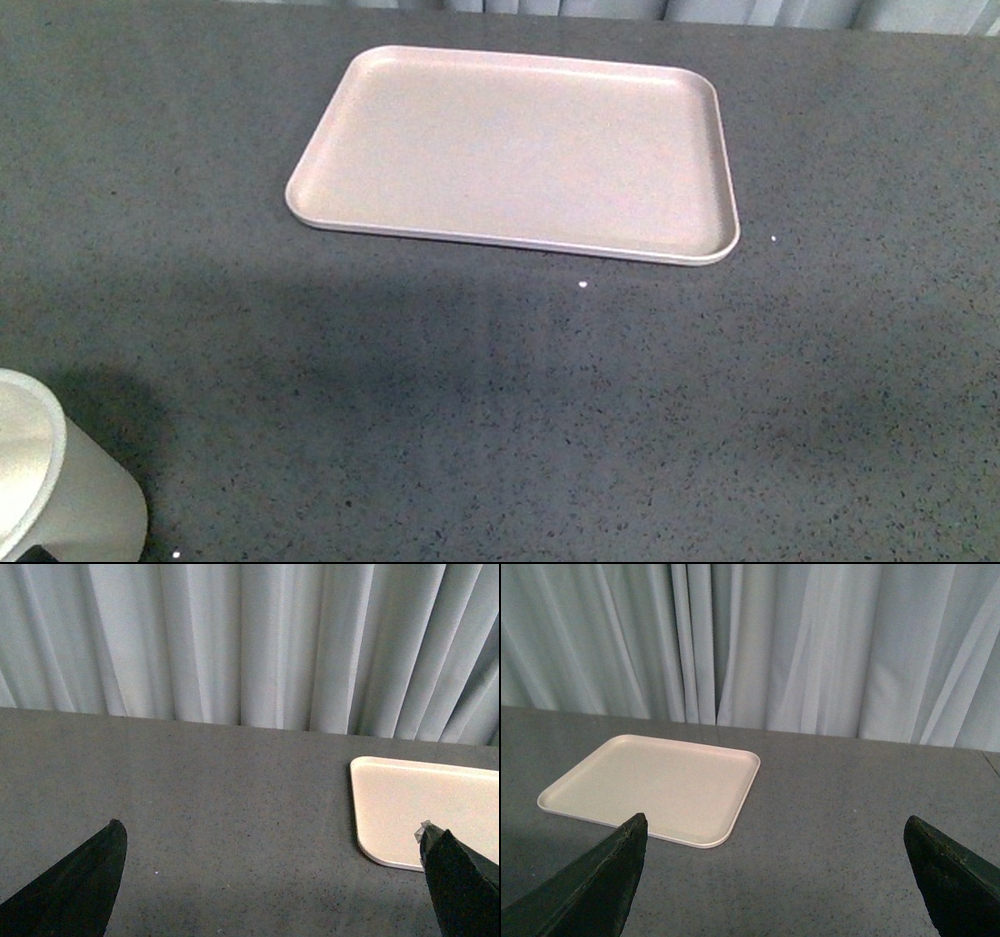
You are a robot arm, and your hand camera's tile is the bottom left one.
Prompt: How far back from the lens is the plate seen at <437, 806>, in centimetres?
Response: Estimated at 50.5 centimetres.

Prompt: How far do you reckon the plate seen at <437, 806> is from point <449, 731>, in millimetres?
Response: My estimate is 224 millimetres.

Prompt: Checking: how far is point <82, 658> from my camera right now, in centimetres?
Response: Around 67.9 centimetres.

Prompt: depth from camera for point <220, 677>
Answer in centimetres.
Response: It's about 68.7 centimetres away.

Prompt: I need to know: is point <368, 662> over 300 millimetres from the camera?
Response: Yes.

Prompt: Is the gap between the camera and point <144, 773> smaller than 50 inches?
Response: Yes.

